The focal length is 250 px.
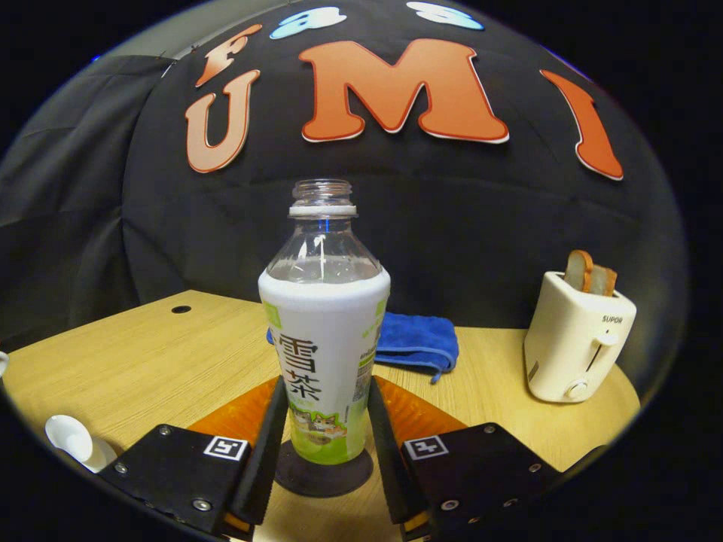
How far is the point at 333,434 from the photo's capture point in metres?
0.101

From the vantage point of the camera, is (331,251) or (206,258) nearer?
(331,251)

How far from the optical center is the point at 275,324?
0.084 m

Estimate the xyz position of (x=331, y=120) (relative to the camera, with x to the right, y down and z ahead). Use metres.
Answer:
(-0.038, -0.289, 0.328)

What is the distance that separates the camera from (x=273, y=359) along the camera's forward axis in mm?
305

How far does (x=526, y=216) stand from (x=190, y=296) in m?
0.760

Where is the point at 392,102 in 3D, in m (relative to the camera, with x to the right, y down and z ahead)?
(0.062, -0.302, 0.291)

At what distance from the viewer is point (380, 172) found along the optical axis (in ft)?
1.130

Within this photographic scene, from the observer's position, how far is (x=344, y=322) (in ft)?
0.262

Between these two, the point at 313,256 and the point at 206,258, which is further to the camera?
the point at 206,258

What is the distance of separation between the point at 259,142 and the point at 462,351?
56.2 centimetres

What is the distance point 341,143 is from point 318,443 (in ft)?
1.392

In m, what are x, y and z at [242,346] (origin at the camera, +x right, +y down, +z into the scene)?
(-0.183, 0.136, 0.325)

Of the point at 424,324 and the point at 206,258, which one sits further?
the point at 206,258

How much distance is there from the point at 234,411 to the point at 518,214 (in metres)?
0.416

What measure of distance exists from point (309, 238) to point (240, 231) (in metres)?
0.447

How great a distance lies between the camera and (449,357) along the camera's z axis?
284 millimetres

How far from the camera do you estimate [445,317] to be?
0.409m

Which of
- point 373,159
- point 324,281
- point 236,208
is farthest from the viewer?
point 236,208

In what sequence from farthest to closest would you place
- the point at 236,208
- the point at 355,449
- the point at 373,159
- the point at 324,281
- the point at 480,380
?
the point at 236,208 → the point at 373,159 → the point at 480,380 → the point at 355,449 → the point at 324,281

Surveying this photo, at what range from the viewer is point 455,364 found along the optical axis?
28.3 centimetres

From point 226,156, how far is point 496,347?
67.2 cm

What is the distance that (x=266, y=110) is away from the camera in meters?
0.345
